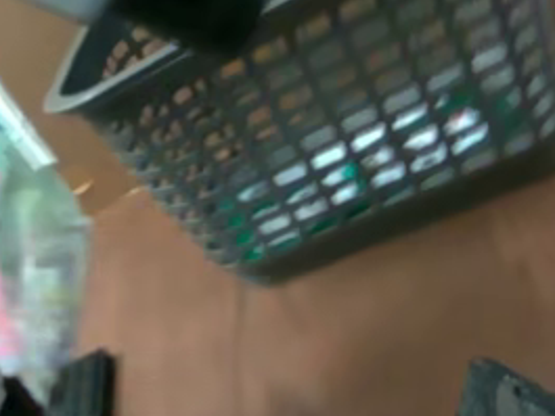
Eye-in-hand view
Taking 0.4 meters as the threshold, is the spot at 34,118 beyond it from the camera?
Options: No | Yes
Yes
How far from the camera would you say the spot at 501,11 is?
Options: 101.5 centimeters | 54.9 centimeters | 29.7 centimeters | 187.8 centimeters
54.9 centimeters
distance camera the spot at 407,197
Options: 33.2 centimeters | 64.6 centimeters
64.6 centimeters
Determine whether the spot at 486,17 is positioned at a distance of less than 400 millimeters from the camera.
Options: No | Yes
No
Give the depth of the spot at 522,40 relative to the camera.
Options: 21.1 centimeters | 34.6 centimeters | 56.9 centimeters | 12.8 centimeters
56.9 centimeters
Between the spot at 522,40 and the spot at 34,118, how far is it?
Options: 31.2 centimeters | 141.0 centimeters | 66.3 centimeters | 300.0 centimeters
66.3 centimeters
